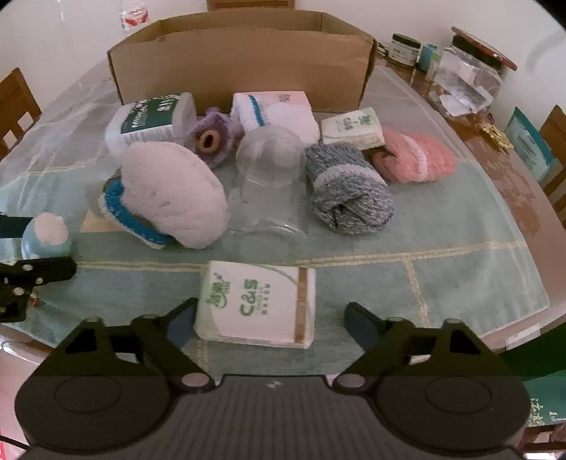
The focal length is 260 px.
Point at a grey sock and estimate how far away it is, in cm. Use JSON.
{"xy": [346, 190], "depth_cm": 15.6}
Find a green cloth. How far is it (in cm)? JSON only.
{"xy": [460, 269], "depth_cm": 16.7}
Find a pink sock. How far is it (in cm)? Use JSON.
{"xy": [417, 156], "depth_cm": 18.9}
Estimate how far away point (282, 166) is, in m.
0.178
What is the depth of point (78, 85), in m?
0.382
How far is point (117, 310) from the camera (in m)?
0.137
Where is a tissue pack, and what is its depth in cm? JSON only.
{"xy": [258, 304], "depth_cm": 12.6}
